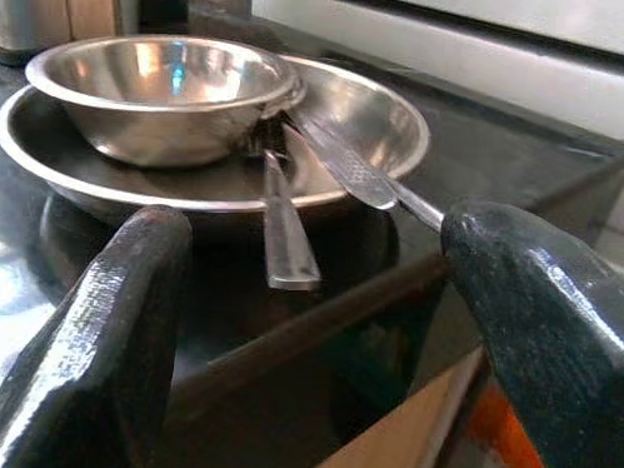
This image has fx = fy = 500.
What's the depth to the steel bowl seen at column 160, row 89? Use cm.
About 25.6 centimeters.

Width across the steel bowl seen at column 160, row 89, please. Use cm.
roughly 10.7 centimeters

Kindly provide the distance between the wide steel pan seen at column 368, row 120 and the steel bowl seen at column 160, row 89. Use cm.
Around 10.6 centimeters.

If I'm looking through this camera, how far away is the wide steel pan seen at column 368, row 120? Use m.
0.245 meters from the camera.

